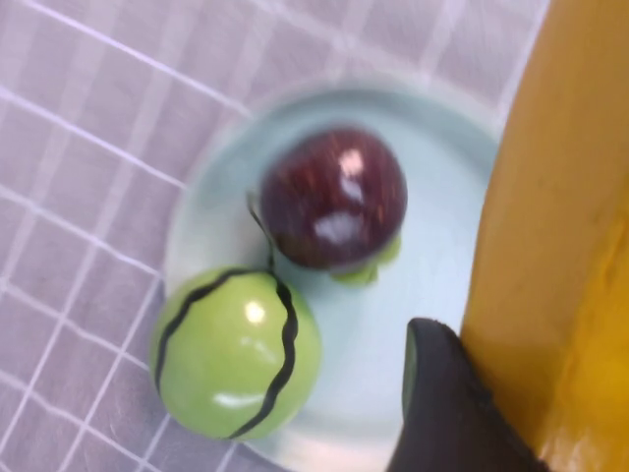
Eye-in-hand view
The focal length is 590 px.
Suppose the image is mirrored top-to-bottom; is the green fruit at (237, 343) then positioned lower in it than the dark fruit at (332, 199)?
no
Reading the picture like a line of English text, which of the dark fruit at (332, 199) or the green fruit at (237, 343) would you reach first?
the green fruit
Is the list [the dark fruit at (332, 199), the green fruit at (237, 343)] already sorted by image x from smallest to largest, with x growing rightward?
no
